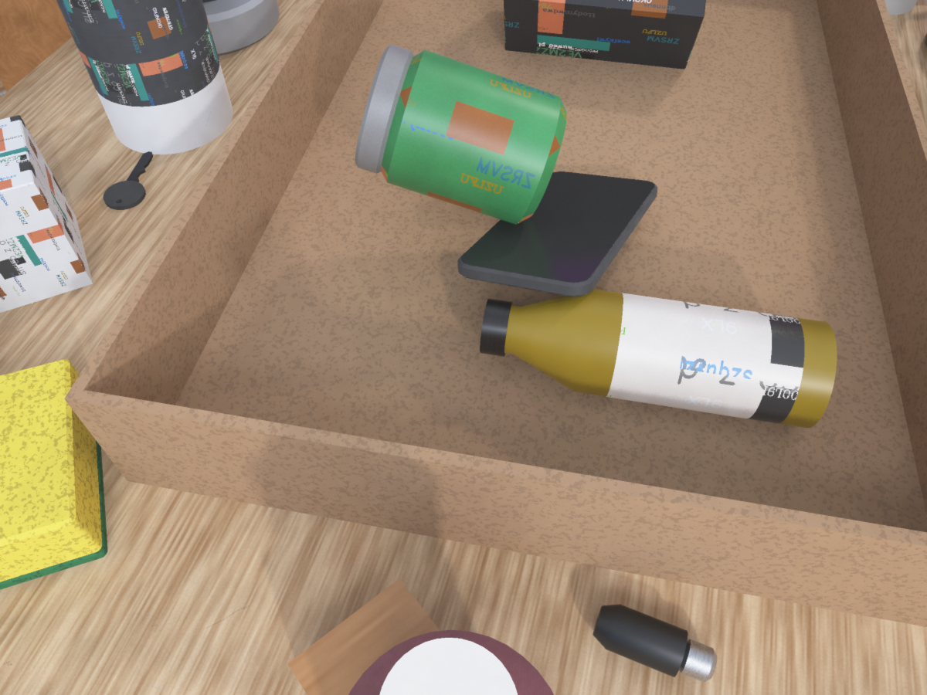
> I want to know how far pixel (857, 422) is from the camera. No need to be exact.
Approx. 391 mm.
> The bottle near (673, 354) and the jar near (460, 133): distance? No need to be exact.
Approx. 155 mm.
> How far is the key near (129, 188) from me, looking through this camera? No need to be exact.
Approx. 505 mm.
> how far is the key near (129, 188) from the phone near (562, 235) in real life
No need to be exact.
Approx. 305 mm.
